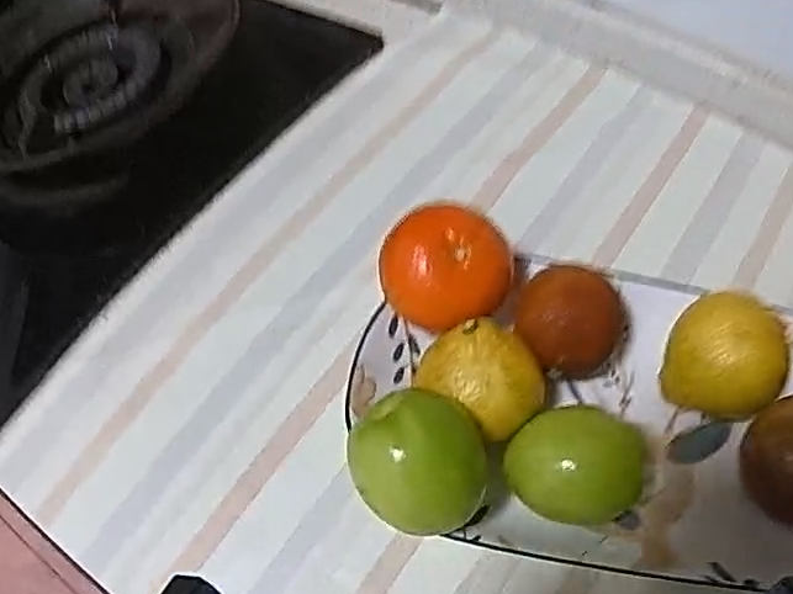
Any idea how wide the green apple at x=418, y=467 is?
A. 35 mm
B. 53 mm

B. 53 mm

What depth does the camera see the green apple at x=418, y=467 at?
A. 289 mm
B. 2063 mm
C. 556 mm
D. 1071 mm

A. 289 mm

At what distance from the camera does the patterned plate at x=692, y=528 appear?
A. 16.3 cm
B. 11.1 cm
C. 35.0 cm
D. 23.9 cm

C. 35.0 cm

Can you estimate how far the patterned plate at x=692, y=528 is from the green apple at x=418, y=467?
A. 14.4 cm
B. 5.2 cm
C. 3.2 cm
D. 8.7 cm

A. 14.4 cm

